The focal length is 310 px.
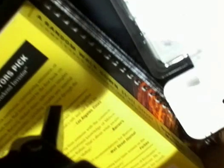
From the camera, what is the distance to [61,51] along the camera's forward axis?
0.670ft

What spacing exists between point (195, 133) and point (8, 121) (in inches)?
5.73

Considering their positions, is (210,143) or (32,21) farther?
(210,143)

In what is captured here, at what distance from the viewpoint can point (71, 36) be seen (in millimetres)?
221

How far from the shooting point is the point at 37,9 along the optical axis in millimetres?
207

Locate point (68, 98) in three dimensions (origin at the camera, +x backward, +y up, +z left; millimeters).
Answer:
(-220, -10, 31)

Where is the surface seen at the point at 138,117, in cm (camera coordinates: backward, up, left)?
(-23.6, -2.5, -2.0)

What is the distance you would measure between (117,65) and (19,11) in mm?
83

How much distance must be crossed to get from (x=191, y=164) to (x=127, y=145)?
2.21 inches

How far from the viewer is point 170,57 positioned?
9.71 inches

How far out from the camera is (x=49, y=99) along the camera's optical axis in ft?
0.717

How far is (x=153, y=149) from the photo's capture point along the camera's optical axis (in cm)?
24.7

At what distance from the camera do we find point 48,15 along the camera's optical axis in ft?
0.695

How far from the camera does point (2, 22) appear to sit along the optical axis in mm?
216

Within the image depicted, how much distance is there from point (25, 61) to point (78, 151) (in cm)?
8.3
